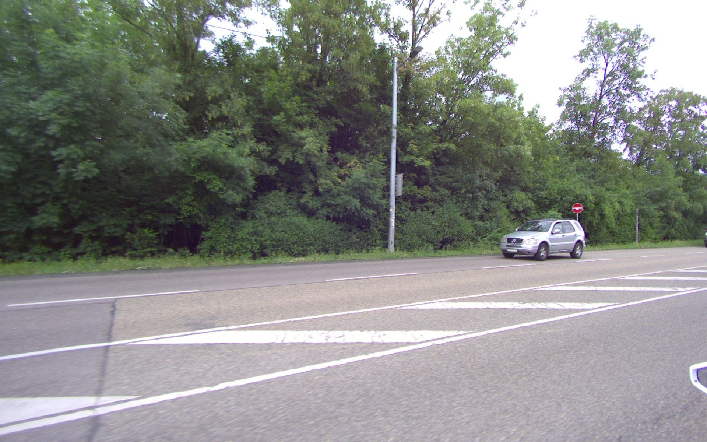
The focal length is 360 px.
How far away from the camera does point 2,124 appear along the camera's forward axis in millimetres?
9216

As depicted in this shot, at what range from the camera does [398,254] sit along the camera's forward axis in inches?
581

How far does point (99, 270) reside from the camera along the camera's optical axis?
9.91 m

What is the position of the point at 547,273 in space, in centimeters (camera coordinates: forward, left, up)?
(1028, -542, -137)

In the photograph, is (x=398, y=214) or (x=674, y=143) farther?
(x=674, y=143)

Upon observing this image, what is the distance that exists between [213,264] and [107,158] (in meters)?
3.94

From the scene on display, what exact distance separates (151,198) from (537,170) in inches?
865

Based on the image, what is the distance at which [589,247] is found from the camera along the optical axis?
19260 millimetres

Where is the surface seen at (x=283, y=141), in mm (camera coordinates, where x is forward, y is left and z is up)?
(13875, 2769, 3033)

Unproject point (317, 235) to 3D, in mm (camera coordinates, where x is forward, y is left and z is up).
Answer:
(14191, 1507, -450)

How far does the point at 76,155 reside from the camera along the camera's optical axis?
924cm

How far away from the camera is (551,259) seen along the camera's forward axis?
1359 centimetres

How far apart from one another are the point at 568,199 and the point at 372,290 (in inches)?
802

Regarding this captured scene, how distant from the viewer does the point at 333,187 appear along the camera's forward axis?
14.9 metres

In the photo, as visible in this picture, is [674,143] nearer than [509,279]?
No

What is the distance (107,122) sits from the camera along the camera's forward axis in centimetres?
969

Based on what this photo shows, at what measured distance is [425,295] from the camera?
24.3 feet

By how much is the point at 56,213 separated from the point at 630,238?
32.6m

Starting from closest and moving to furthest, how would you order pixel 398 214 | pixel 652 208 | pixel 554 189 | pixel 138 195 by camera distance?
pixel 138 195
pixel 398 214
pixel 554 189
pixel 652 208

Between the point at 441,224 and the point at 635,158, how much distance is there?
96.8ft

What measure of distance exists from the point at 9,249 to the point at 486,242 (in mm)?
19021

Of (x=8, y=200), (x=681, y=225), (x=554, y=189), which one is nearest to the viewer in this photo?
(x=8, y=200)

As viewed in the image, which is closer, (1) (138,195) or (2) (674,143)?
(1) (138,195)
